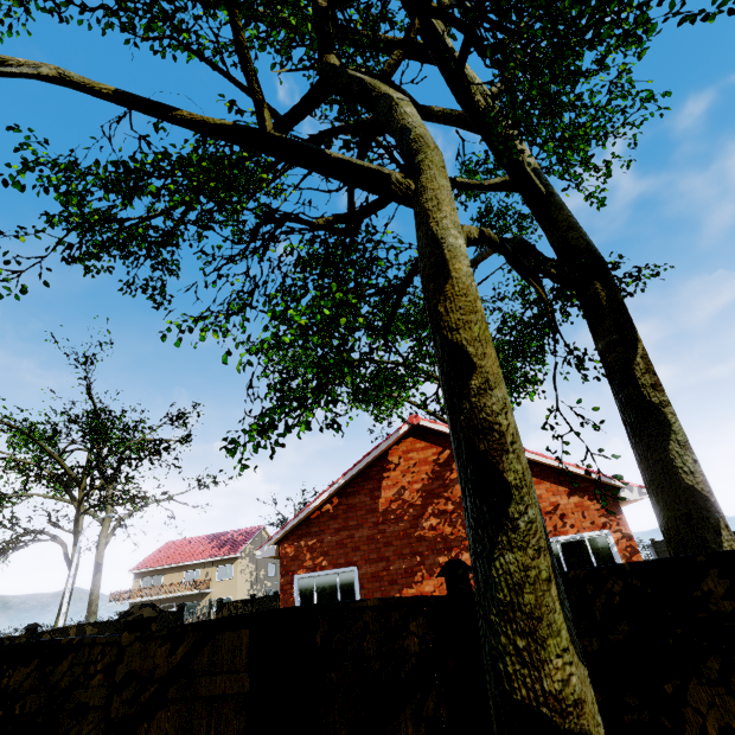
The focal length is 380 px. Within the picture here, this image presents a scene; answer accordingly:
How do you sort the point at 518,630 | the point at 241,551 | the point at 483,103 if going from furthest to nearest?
1. the point at 241,551
2. the point at 483,103
3. the point at 518,630

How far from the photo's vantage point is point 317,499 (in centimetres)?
1214

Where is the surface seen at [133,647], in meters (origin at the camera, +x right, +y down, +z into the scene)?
(-2.17, 2.60, 3.54)

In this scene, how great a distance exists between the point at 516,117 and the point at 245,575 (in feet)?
154

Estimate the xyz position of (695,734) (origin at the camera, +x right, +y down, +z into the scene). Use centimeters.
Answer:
(213, 238, 244)

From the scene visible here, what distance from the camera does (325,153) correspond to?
3.67 meters

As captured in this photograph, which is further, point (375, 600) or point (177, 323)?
point (177, 323)

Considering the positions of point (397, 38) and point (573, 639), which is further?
point (397, 38)

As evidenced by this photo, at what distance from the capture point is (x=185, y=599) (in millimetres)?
40278

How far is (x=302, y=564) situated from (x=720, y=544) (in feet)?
33.0

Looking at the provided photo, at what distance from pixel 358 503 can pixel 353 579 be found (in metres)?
2.11

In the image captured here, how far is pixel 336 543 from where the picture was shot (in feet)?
38.3

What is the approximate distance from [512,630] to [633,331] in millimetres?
6911

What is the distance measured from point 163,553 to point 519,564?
179ft

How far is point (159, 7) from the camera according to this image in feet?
20.3

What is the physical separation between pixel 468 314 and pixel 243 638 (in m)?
3.42

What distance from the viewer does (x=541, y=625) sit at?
1579 millimetres

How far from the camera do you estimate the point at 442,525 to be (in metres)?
11.1

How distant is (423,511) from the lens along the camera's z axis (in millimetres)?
11416

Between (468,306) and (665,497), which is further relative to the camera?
(665,497)

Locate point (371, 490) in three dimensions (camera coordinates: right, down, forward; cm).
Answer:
(15, 393, 1211)

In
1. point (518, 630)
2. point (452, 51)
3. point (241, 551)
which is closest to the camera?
point (518, 630)

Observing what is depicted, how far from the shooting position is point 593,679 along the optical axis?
106 inches
